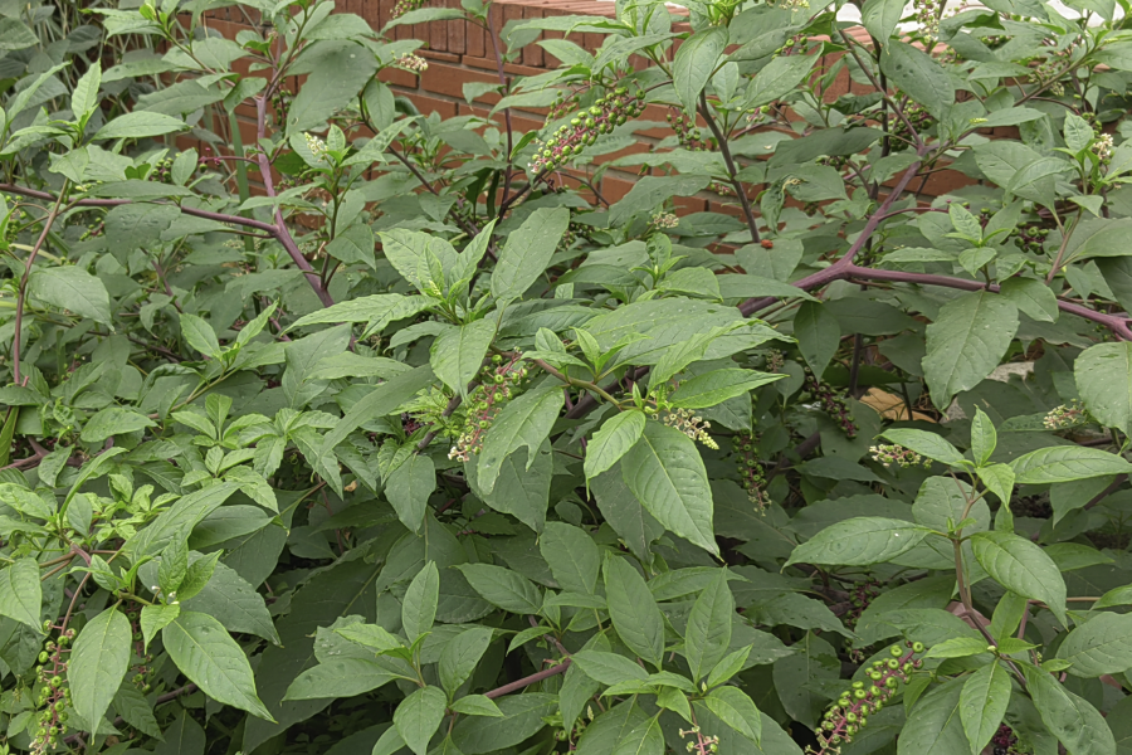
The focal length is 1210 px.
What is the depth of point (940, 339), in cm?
130.3
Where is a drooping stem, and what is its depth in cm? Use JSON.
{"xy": [27, 277], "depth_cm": 145.5}
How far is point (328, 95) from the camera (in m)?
1.701
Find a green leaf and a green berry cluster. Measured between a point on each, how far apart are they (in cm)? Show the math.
Green leaf: pixel (859, 542), depth ≈ 116.7 cm
Green berry cluster: pixel (588, 128), depth ≈ 137.5 cm
Offset in the image plane ≈ 51.3 cm
Depth offset = 137.5 - 116.7 = 20.8 cm
Total distance = sqrt(offset in the image plane^2 + depth offset^2) = sqrt(51.3^2 + 20.8^2) = 55.4 cm
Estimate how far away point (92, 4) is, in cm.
349.6
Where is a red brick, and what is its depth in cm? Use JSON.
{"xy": [452, 79], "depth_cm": 313.3}
